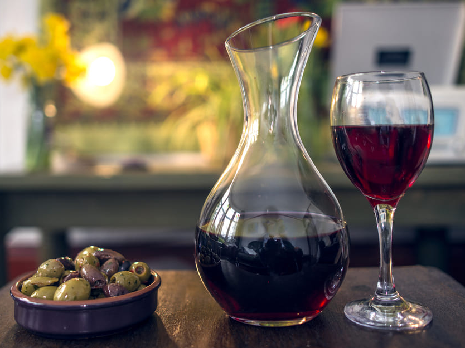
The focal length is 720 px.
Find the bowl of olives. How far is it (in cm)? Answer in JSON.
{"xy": [85, 295], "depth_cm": 53.9}
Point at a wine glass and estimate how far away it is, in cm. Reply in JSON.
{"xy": [383, 169], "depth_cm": 57.3}
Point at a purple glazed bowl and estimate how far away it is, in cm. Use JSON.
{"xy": [84, 312], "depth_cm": 52.5}
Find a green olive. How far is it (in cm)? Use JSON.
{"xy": [73, 290], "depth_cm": 53.7}
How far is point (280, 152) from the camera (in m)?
0.574
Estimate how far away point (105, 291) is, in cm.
54.9
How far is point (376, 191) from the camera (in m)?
0.588
